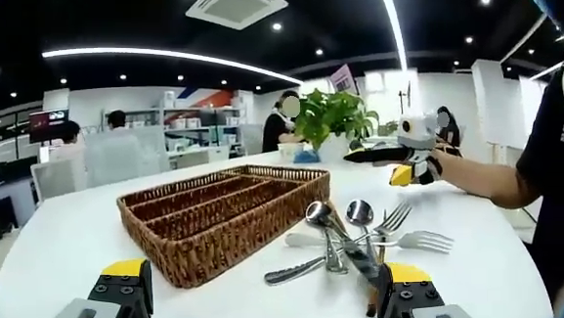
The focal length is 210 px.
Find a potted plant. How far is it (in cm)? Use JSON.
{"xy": [332, 119], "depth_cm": 72.2}
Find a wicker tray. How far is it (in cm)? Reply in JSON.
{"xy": [198, 225], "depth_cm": 26.2}
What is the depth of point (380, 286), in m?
0.081
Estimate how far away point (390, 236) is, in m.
0.205
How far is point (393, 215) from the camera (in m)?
0.259
